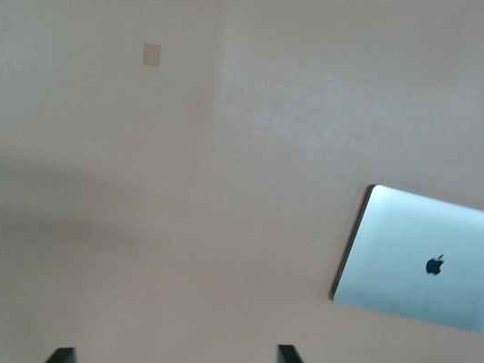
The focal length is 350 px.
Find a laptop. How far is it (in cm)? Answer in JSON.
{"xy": [415, 260], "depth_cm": 59.3}
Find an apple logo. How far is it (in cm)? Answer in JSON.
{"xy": [433, 266], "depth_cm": 59.7}
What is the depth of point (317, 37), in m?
0.504
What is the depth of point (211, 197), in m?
0.556
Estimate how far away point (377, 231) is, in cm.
57.6
